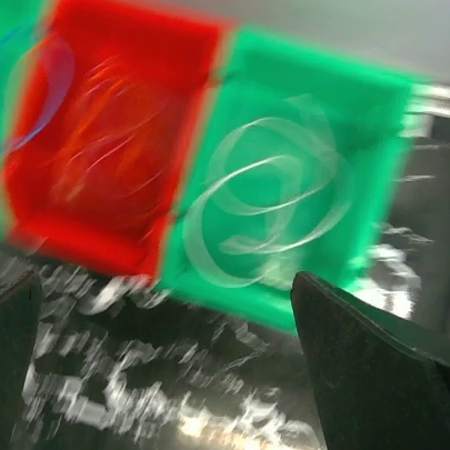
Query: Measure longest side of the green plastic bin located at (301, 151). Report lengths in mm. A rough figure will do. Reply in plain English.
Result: The longest visible dimension of the green plastic bin located at (301, 151) is 182 mm.
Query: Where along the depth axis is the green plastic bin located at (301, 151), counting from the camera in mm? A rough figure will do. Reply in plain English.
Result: The depth of the green plastic bin located at (301, 151) is 341 mm.
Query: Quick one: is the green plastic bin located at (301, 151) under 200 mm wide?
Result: yes
